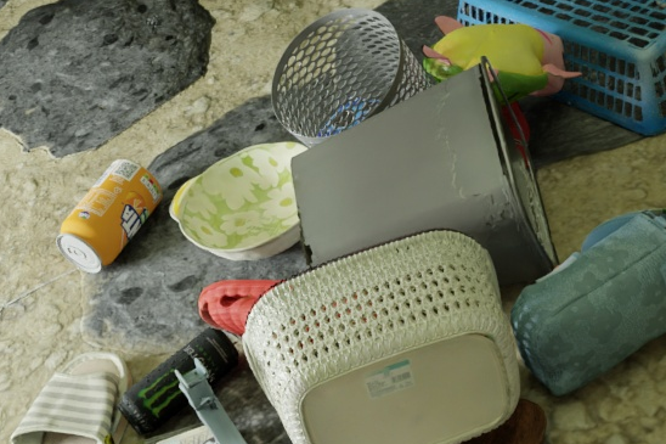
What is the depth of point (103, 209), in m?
1.389
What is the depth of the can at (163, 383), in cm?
119.7
